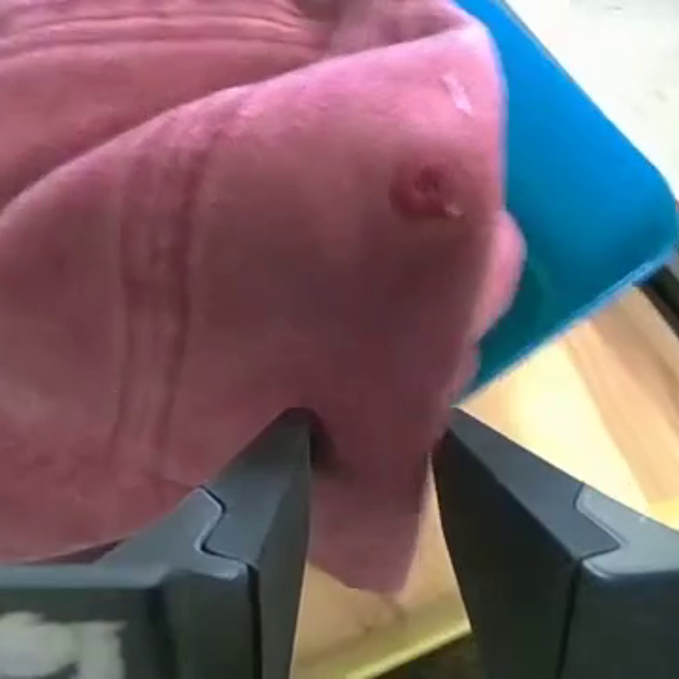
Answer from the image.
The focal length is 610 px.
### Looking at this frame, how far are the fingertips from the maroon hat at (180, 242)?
~50 mm

